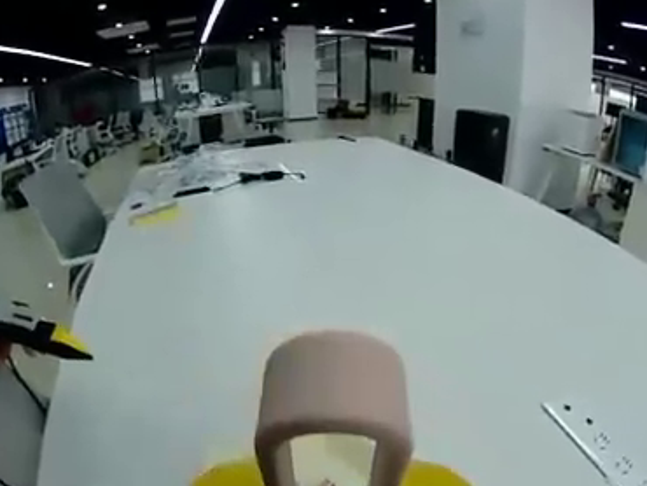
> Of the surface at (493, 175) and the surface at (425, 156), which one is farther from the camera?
the surface at (493, 175)
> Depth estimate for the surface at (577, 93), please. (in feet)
8.2 ft
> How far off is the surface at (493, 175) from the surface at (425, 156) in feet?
4.7 ft
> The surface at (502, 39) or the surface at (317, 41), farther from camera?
the surface at (317, 41)
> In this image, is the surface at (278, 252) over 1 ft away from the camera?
yes
